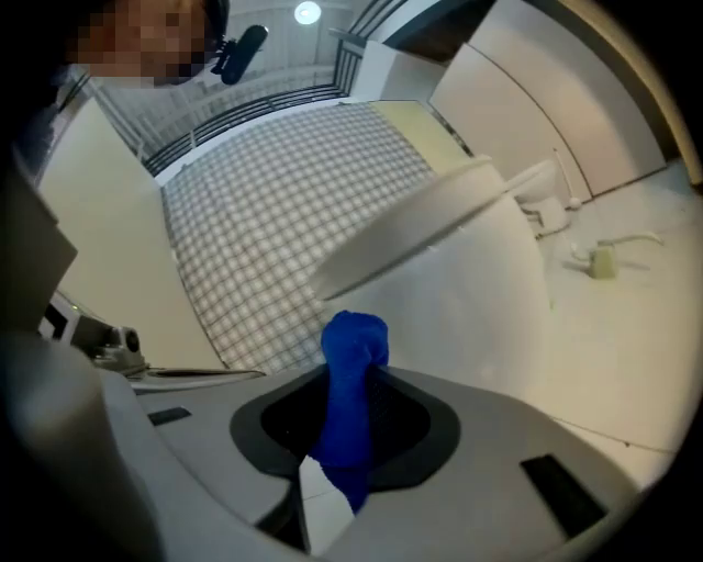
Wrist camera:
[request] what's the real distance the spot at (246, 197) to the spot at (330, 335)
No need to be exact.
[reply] 106 cm
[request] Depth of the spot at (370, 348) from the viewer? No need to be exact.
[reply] 11 cm
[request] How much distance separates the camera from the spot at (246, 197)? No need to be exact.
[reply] 81 cm
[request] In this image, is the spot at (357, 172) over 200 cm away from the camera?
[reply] no
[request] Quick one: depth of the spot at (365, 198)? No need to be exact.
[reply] 94 cm
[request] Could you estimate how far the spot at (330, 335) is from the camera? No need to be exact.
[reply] 11 cm
